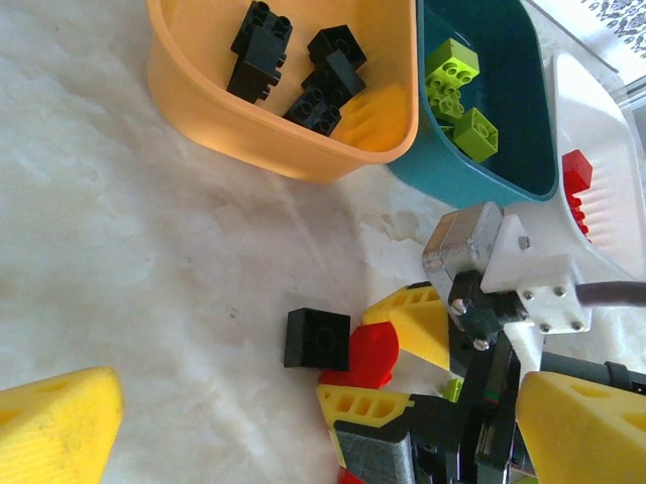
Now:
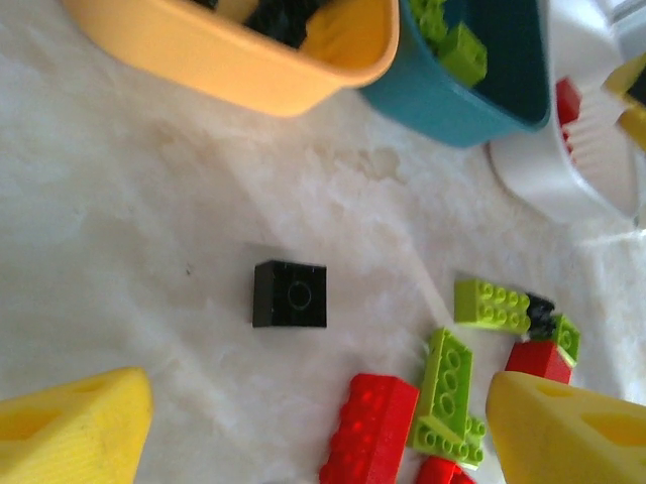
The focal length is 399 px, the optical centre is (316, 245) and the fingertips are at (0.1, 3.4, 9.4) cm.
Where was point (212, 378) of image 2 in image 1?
[246, 410]
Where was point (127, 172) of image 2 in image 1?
[189, 229]
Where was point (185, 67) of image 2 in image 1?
[240, 147]
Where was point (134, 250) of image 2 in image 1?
[190, 294]
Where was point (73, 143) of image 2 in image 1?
[149, 205]
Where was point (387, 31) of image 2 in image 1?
[408, 119]
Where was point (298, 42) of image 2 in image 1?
[332, 125]
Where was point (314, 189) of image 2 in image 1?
[341, 247]
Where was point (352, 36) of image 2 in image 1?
[379, 120]
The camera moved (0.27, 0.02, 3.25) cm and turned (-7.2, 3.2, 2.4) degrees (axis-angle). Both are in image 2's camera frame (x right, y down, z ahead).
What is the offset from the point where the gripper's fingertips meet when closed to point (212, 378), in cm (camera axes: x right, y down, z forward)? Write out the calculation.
In image 1: (246, 410)
Lens distortion: small
Corrected for the turn = (246, 410) rotated by (7.2, -3.2, -2.4) degrees = (232, 358)
Disparity in x = 232 - 212 = 20 px
Pixels from centre = 232 - 316 = -84 px
Depth = (focal length * move right - pixels from centre * move ahead) / disparity = (399 * 0.27 - (-84) * 3.25) / 20 = (107.73 - (-273)) / 20 = 380.73 / 20 = 19.0 cm
Right of the camera = (x - centre x) * depth / focal length = (212 - 316) * 19.0 / 399 = -5.0 cm
Down from the camera = (y - centre y) * depth / focal length = (378 - 245) * 19.0 / 399 = 6.3 cm
Offset = (right, down, depth) - fingertips = (-5.0, 6.3, 19.0) - (0.1, 3.4, 9.4) = (-5.1, 2.9, 9.6) cm
Between the fingers? no
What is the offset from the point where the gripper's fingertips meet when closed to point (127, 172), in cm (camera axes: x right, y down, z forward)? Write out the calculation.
In image 1: (189, 229)
Lens distortion: small
Corrected for the turn = (189, 229) rotated by (7.2, -3.2, -2.4) degrees = (161, 183)
Disparity in x = 161 - 127 = 34 px
Pixels from centre = 161 - 316 = -155 px
Depth = (focal length * move right - pixels from centre * move ahead) / disparity = (399 * 0.27 - (-155) * 3.25) / 34 = (107.73 - (-503.75)) / 34 = 611.48 / 34 = 18.0 cm
Right of the camera = (x - centre x) * depth / focal length = (127 - 316) * 18.0 / 399 = -8.5 cm
Down from the camera = (y - centre y) * depth / focal length = (172 - 245) * 18.0 / 399 = -3.3 cm
Offset = (right, down, depth) - fingertips = (-8.5, -3.3, 18.0) - (0.1, 3.4, 9.4) = (-8.6, -6.7, 8.6) cm
Between the fingers? no
